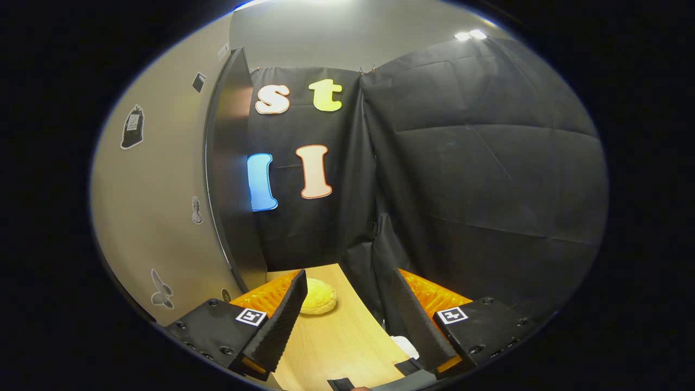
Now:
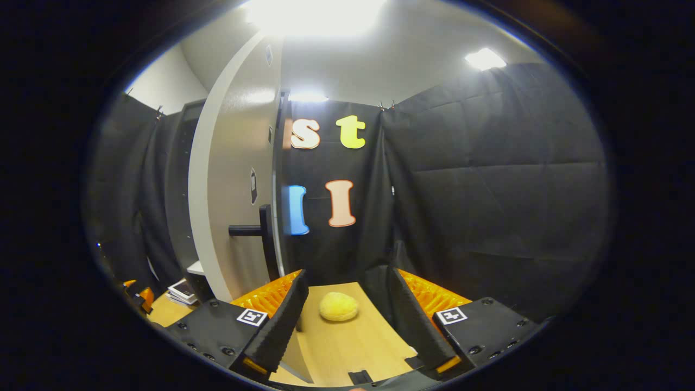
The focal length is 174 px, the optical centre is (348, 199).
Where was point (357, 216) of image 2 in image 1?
[333, 186]
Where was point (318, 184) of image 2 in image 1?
[288, 151]
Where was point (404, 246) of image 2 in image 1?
[390, 220]
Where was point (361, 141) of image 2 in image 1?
[337, 104]
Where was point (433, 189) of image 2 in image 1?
[421, 151]
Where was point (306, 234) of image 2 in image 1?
[274, 209]
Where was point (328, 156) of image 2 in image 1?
[299, 121]
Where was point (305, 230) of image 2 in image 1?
[273, 204]
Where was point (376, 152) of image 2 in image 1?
[355, 116]
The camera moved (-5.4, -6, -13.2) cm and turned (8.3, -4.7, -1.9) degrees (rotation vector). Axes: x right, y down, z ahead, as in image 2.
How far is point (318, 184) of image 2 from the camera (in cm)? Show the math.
In image 1: (288, 151)
Lens distortion: too large to triangulate
Depth ~ 96.3 cm
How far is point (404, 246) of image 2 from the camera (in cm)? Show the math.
In image 1: (390, 220)
Lens distortion: too large to triangulate
Depth ~ 96.6 cm
